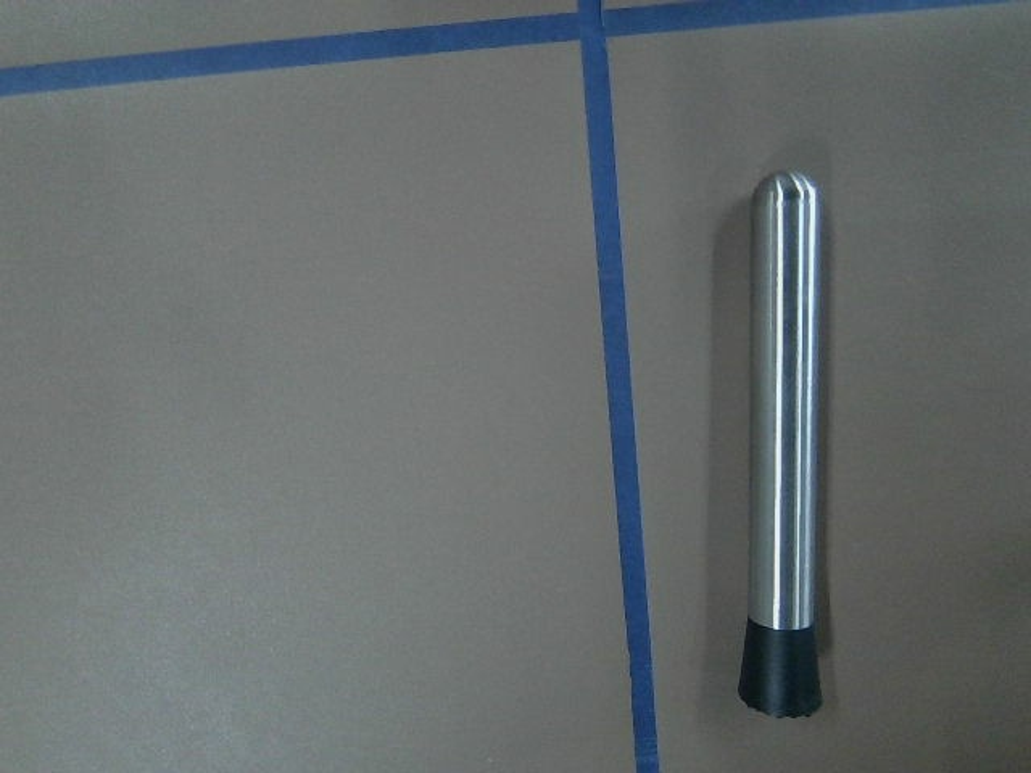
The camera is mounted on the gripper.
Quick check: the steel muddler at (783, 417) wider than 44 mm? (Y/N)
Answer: N
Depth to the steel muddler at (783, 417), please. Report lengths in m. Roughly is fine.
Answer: 0.28 m
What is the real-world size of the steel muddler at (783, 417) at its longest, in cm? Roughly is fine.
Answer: 21 cm
